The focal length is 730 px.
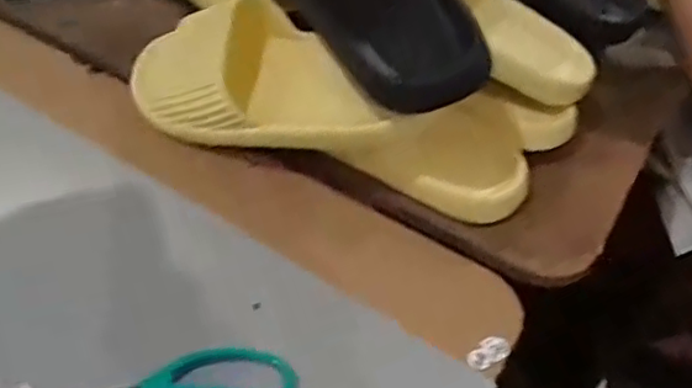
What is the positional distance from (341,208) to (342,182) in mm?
23

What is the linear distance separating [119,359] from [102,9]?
38.7 centimetres

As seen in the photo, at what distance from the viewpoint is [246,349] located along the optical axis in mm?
428

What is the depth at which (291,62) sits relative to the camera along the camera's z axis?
0.542m

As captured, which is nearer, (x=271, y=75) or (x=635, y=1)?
(x=271, y=75)

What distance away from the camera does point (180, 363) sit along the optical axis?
0.417 meters

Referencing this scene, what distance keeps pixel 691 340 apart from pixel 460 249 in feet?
1.224

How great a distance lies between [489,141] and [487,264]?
0.312 ft

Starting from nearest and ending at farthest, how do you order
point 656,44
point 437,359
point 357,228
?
point 437,359 → point 357,228 → point 656,44

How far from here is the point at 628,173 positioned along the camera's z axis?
581mm

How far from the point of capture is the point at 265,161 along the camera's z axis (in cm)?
55.8

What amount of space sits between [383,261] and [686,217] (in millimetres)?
448

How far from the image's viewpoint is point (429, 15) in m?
0.487

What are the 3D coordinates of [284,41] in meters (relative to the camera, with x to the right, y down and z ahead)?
(-0.046, -0.115, 0.546)

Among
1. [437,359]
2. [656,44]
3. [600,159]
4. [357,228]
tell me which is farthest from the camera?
[656,44]

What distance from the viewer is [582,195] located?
1.801 feet

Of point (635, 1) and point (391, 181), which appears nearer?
point (391, 181)

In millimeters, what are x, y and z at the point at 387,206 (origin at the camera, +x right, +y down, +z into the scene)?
(30, 9, 527)

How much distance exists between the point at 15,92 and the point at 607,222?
47.9 cm

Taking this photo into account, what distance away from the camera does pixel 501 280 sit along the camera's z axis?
1.606 feet

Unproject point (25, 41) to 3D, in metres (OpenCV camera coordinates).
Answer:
(-0.283, -0.135, 0.643)

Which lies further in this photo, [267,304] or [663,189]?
[663,189]

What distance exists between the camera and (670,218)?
0.799 meters
